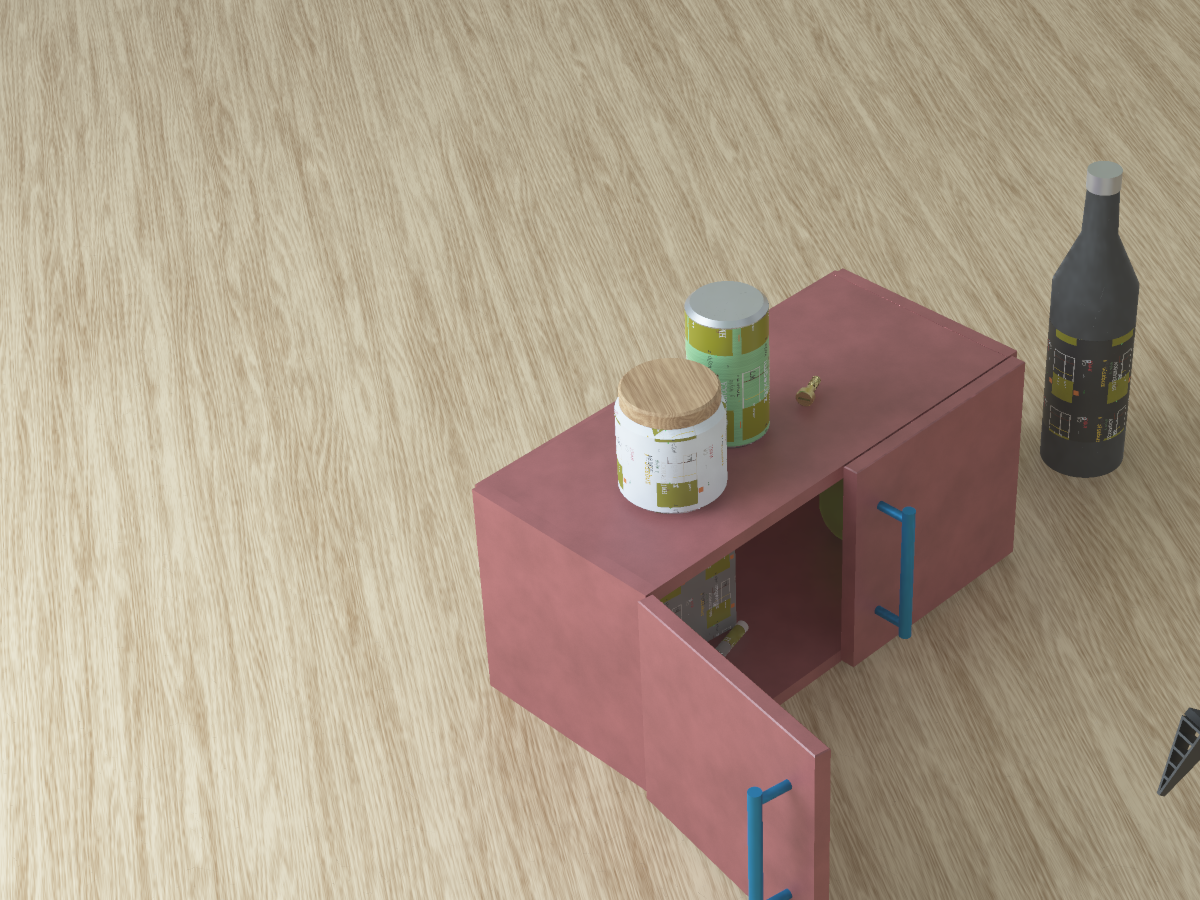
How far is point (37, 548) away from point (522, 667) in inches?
20.14

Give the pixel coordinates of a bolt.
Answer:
(808,392)

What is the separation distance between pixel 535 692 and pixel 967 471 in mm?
405

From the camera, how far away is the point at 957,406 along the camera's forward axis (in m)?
2.063

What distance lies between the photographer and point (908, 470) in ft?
6.720

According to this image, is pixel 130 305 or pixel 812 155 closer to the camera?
pixel 130 305

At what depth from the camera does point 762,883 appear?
1815mm

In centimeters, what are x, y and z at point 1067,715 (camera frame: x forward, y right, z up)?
(205.9, 38.0, -21.6)

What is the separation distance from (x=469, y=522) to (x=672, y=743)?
0.447 m

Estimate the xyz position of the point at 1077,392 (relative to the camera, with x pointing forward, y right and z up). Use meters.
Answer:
(2.262, 0.426, 0.051)

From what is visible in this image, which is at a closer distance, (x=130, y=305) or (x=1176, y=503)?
(x=1176, y=503)

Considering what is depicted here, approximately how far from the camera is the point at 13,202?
280.8cm

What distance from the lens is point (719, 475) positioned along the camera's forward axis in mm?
1958

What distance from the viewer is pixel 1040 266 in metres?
2.607

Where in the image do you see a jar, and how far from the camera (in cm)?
[671, 436], 191.4 cm

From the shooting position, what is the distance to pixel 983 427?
2105mm

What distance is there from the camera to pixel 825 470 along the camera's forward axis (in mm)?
2000

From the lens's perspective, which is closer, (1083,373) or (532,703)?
(532,703)

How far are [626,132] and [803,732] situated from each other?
1.253 meters
